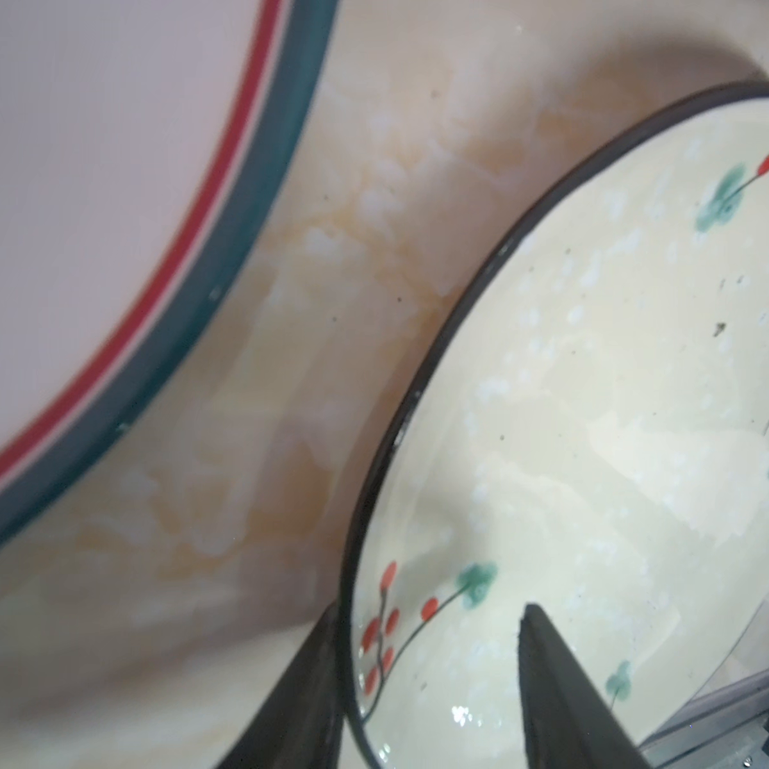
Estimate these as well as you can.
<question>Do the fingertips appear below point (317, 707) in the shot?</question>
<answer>No.</answer>
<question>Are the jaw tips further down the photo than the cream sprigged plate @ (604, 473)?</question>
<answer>Yes.</answer>
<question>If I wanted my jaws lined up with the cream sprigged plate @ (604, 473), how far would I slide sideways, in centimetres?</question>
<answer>Best guess: 5.0 centimetres right.</answer>
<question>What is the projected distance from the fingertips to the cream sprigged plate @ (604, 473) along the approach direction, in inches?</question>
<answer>About 1.4 inches.</answer>
